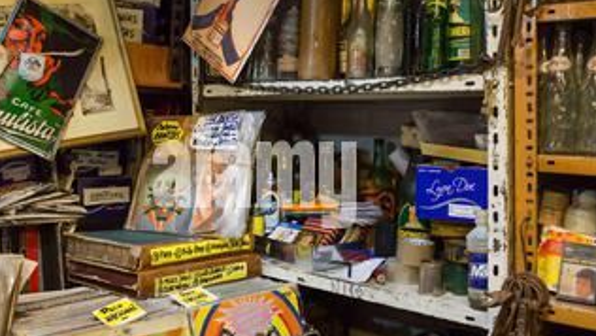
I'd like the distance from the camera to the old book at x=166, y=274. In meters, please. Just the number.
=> 2.45
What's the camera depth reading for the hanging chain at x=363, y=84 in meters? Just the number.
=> 2.55
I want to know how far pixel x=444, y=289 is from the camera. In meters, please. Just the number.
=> 2.51
